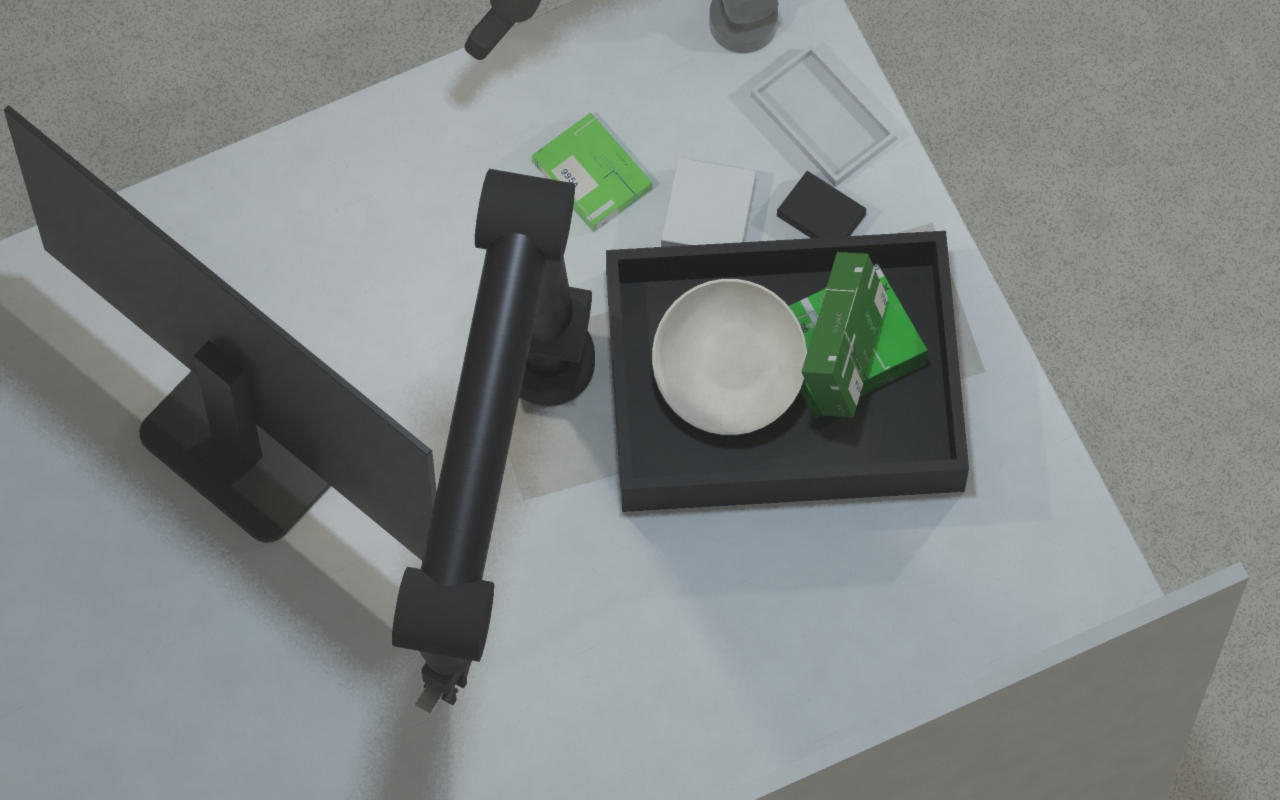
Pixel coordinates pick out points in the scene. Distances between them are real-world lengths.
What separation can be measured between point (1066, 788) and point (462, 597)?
1.053m

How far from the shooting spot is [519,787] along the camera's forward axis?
5.243 meters

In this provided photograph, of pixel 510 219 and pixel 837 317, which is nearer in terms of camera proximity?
pixel 510 219

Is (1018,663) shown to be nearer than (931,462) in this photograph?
Yes

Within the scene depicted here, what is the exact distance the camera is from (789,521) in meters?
5.363

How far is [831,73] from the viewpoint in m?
5.564

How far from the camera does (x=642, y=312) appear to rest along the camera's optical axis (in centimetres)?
545.6

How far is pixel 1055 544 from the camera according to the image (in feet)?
17.565

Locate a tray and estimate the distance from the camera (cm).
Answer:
[823,115], 555.2 cm

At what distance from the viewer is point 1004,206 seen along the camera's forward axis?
6.407 m

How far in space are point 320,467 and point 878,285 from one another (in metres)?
0.686

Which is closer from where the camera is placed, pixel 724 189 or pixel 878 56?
pixel 724 189

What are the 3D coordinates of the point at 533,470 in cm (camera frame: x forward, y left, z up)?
(538.5, 12.4, -8.2)

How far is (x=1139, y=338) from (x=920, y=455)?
1.020 m

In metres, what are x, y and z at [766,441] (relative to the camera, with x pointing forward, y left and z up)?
(5.397, -0.148, -0.049)

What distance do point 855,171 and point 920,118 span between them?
3.104 ft

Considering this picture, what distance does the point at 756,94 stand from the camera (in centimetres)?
554.6

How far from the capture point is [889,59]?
6490 mm
